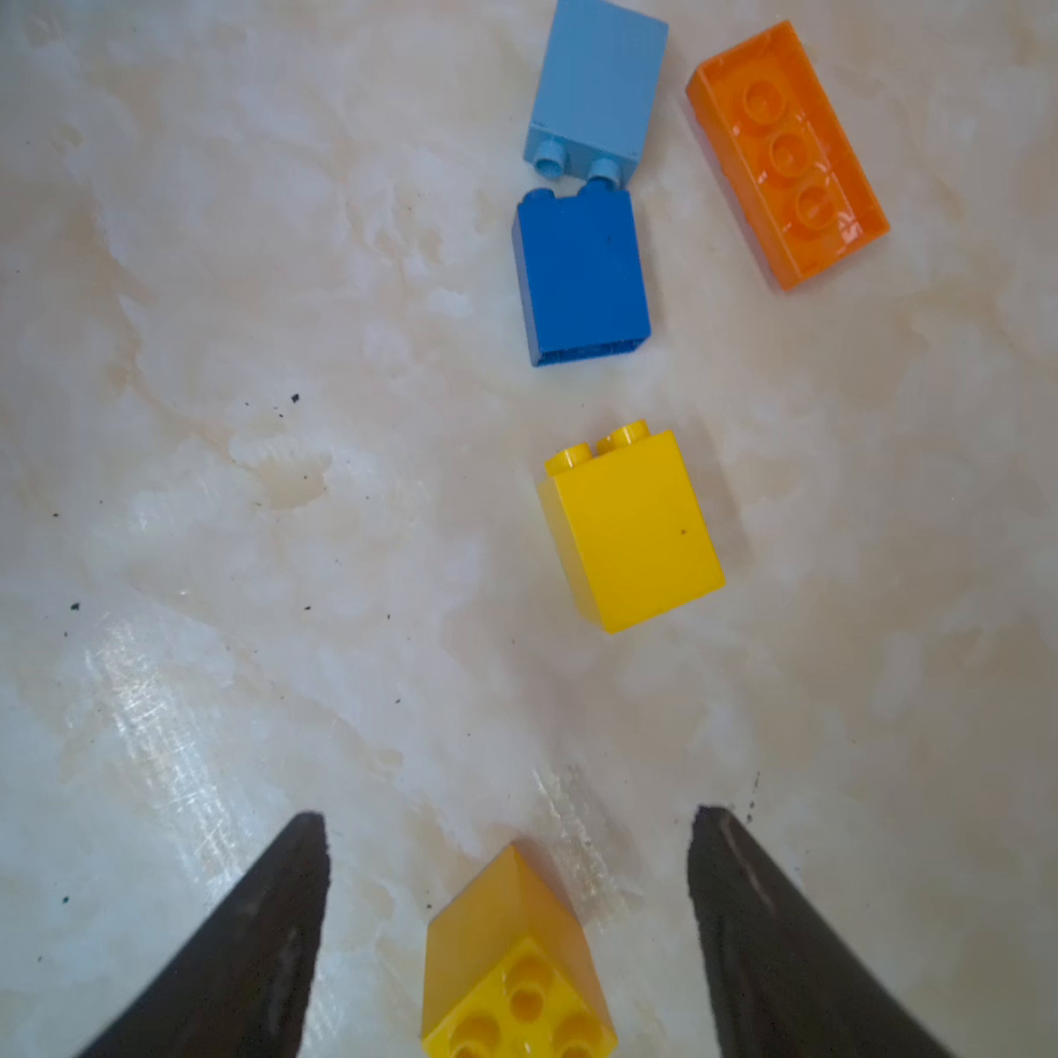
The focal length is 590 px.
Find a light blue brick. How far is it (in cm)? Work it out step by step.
Position in the image: (602, 63)
Edges: (540, 81), (652, 106)
Apparent size = √((652 - 540)² + (106 - 81)²) = 115 px
Physical size ≈ 3.2 cm
Depth = focal length · physical size / apparent size = 590 · 3.2 / 115 = 16.4 cm
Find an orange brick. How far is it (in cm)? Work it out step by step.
Position in the image: (756, 93)
Edges: (732, 48), (838, 260)
Apparent size = √((838 - 732)² + (260 - 48)²) = 237 px
Physical size ≈ 6.5 cm
Depth = focal length · physical size / apparent size = 590 · 6.5 / 237 = 16.2 cm
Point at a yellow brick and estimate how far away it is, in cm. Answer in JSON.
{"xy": [620, 504], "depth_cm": 14.7}
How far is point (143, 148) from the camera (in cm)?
16.4
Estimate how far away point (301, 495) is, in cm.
16.6
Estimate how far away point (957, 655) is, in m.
0.187
